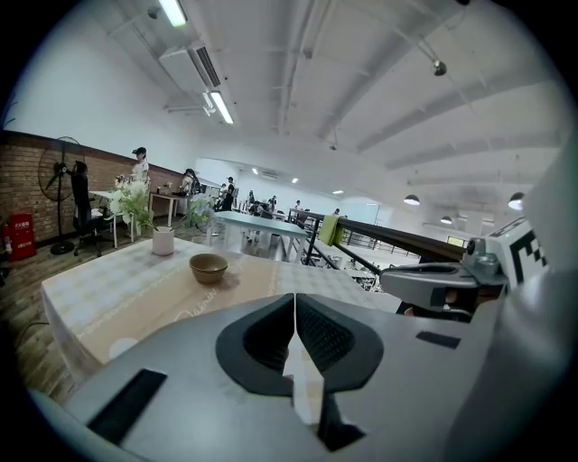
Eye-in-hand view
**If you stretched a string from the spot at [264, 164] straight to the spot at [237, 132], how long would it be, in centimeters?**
Just about 137.8 centimeters.

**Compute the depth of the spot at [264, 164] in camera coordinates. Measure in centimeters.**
The depth is 387.9 centimeters.

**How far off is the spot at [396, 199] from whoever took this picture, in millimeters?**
Its depth is about 4301 millimeters.

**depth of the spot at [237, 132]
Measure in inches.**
It's roughly 138.3 inches from the lens.

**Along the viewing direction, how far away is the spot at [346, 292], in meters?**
Close to 0.475 meters.

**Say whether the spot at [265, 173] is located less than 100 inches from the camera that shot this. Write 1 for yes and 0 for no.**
0

